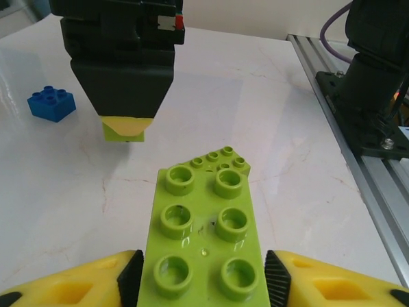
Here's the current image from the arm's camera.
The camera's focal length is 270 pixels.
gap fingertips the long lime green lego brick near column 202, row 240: 1in
